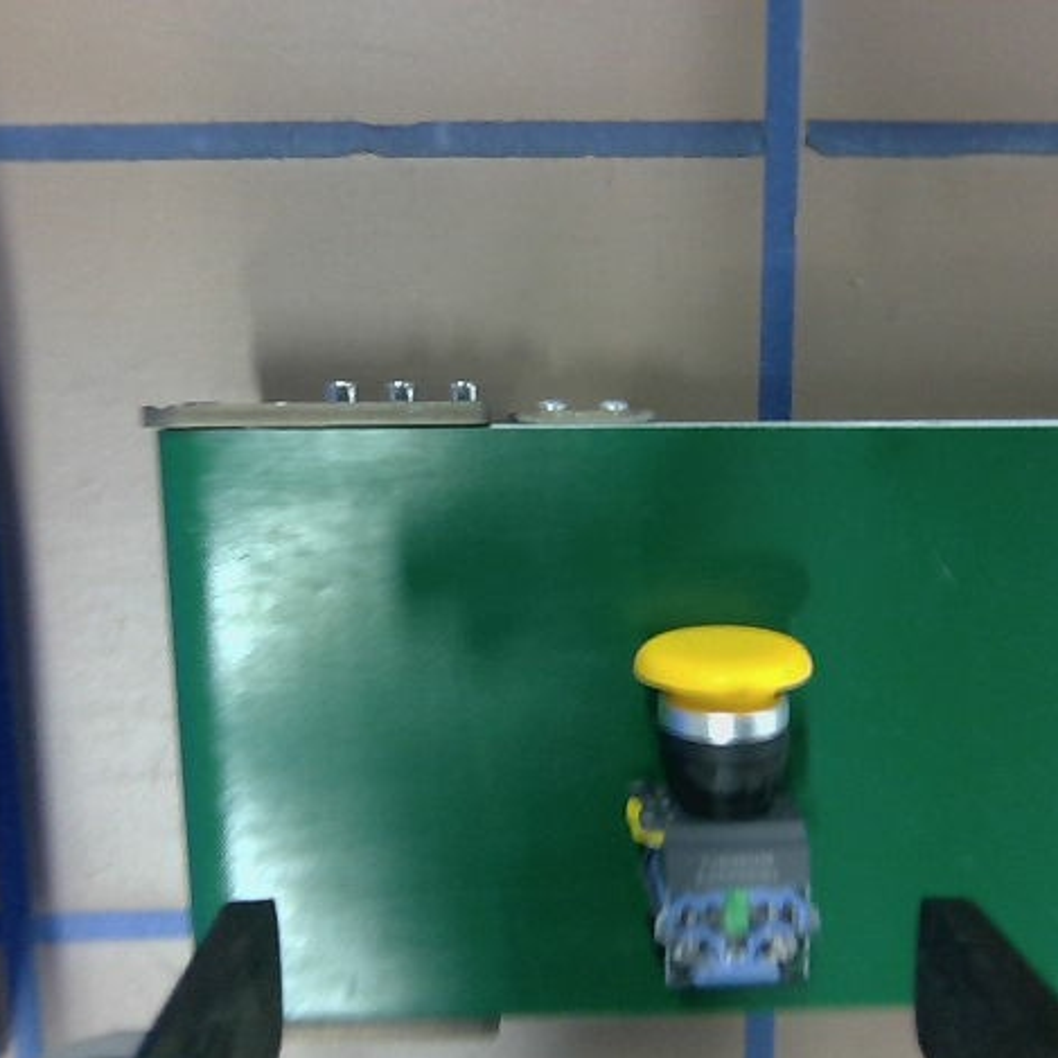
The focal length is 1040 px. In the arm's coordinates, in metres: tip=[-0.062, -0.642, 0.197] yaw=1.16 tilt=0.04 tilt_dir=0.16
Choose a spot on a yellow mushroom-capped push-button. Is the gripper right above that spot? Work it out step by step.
Yellow mushroom-capped push-button: pixel (709, 666)
Going straight down, the gripper lands at: (564, 703)
Error right in the picture ≈ 0.034 m
Error up in the picture ≈ 0.014 m
Picture right, in the arm's axes = (cos(yaw), sin(yaw)) = (cos(1.16), sin(1.16)) = (0.399, 0.917)
Picture up, in the arm's axes = (-sin(yaw), cos(yaw)) = (-0.917, 0.399)
Move = error right × picture right + error up × picture up = 0.034 × (0.399, 0.917) + 0.014 × (-0.917, 0.399) = (0.001, 0.037) m
Target = tip + move = (-0.062, -0.642) + (0.001, 0.037) = (-0.061, -0.605) m
Length of the move = √(0.001² + 0.037²) = 0.037 m
Lined up (within 0.02 m)? 0.037 ≥ 0.02, so no
